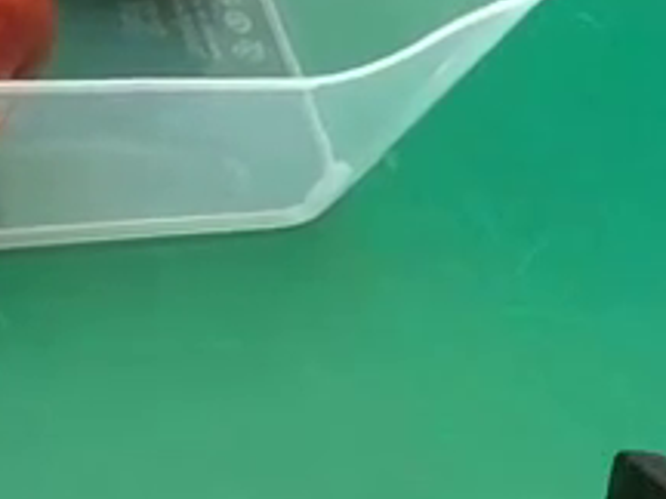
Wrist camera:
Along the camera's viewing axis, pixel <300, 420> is 213 millimeters out.
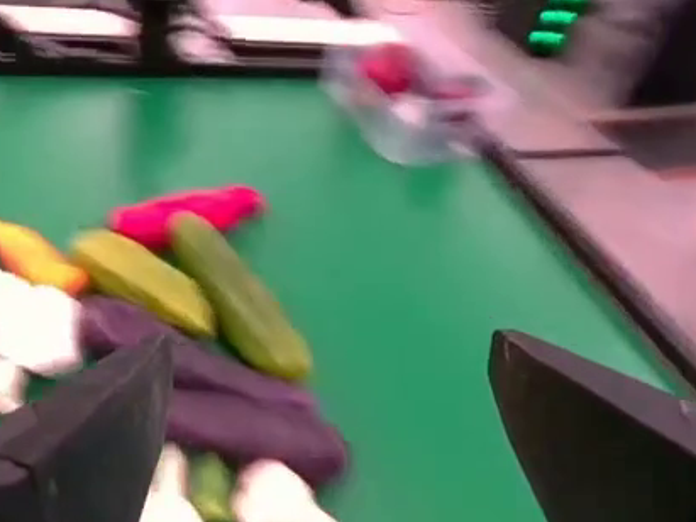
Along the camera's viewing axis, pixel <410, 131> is 607 millimeters out.
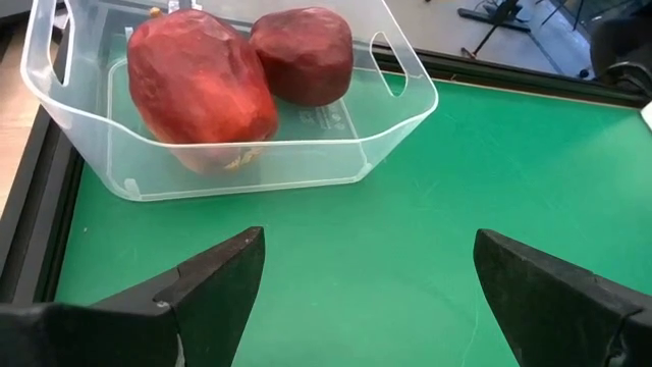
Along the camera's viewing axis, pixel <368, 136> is 267 millimeters out.
